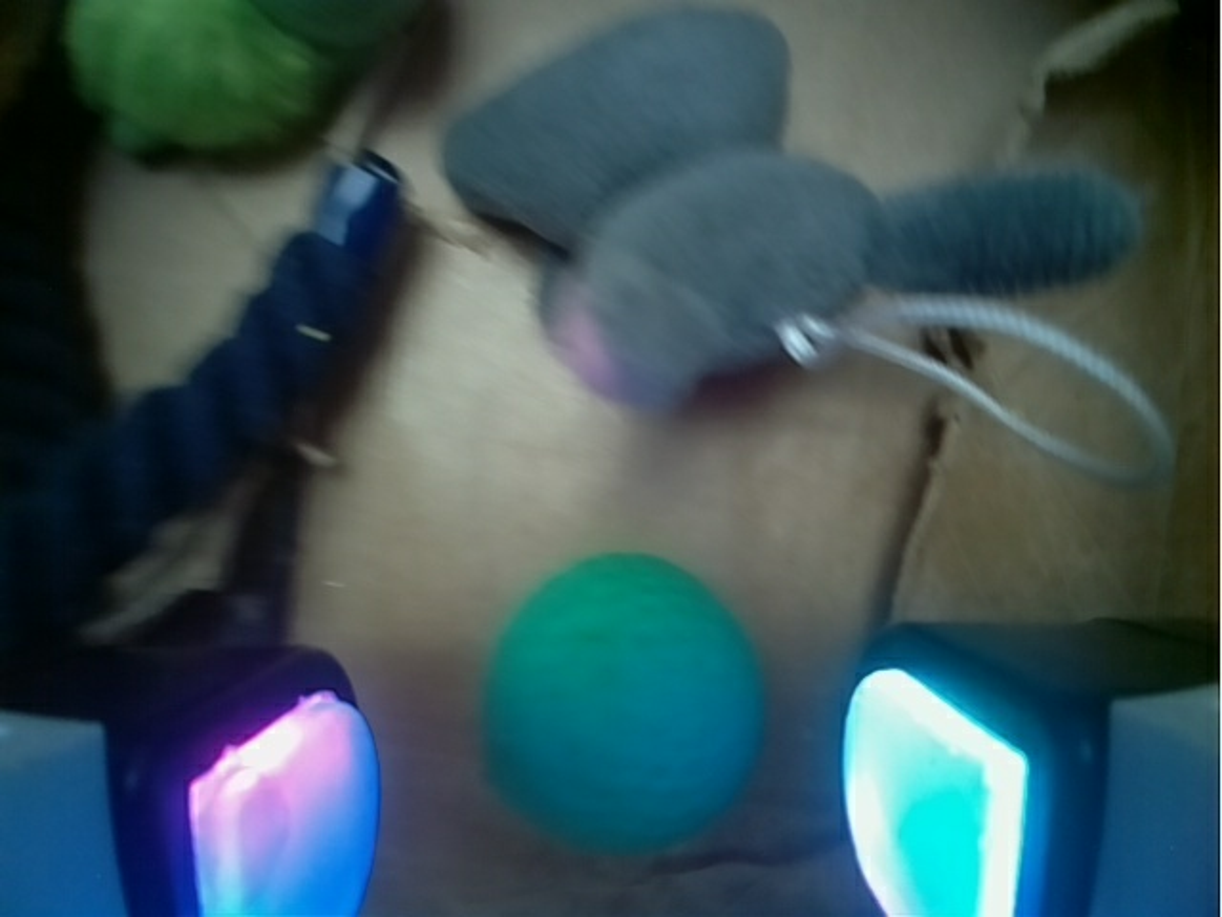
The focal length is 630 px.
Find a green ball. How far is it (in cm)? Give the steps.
Location: (625, 682)
Endpoints: (560, 838), (690, 577)
Span in pixels = √((690 − 560)² + (838 − 577)²) = 292 px
Physical span ≈ 3.8 cm
Distance = focal length × physical span / span in pixels = 630 × 3.8 / 292 = 8.2 cm
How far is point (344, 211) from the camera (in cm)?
9.2
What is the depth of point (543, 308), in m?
0.106
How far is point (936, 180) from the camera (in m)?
0.106
